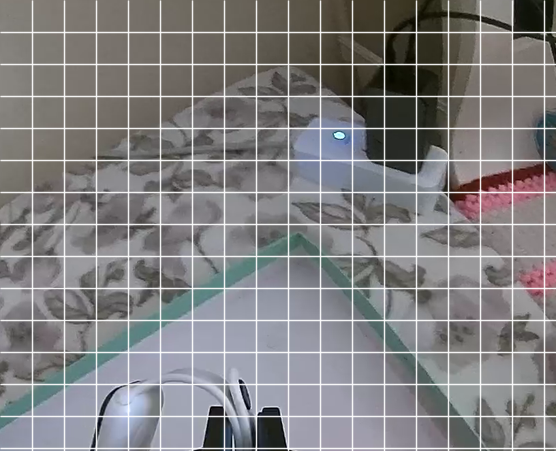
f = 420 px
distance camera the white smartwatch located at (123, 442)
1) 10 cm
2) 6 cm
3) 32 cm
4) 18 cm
1)

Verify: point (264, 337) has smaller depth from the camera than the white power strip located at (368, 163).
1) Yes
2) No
1)

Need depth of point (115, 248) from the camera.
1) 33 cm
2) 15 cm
1)

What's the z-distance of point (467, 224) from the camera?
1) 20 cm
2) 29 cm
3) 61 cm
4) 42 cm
2)

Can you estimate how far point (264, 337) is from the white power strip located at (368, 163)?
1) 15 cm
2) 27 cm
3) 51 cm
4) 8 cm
1)

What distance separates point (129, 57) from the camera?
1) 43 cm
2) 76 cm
1)

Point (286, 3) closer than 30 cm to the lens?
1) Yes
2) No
2)

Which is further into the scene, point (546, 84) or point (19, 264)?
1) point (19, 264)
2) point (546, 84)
1)

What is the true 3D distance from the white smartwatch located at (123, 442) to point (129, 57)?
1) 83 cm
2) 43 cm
2)

